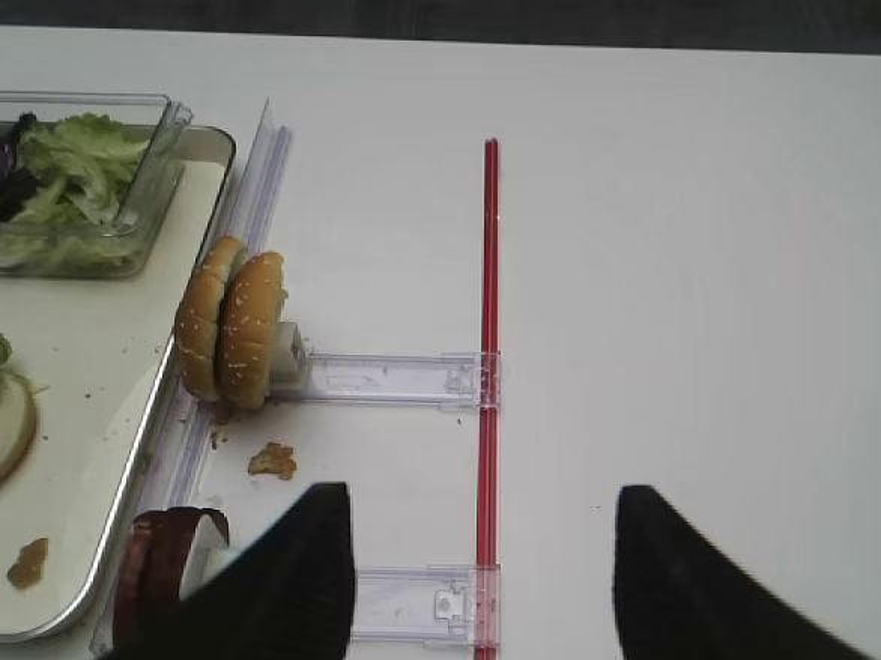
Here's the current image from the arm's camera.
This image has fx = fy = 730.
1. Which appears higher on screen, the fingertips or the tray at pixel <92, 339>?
the tray at pixel <92, 339>
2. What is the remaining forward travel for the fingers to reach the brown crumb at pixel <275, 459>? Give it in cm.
25.2 centimetres
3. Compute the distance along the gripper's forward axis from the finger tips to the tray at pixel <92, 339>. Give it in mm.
318 millimetres
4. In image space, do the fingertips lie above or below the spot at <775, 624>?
above
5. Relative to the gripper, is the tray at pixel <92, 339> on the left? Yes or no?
yes
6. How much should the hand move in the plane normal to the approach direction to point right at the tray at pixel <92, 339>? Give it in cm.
23.8 centimetres to the left; 10.0 centimetres down
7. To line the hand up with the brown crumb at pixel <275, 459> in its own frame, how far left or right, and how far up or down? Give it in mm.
115 millimetres to the left; 146 millimetres down
